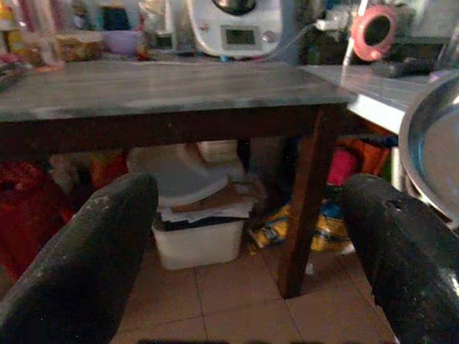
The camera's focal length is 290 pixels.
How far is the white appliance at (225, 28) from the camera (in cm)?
88.3
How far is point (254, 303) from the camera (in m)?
0.963
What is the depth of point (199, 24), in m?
0.856
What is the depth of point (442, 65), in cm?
79.8
